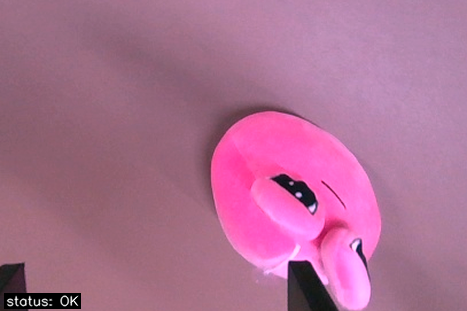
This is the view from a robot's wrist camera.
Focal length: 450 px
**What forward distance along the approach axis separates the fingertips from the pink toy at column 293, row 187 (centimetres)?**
19.0 cm

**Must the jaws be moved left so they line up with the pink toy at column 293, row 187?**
no

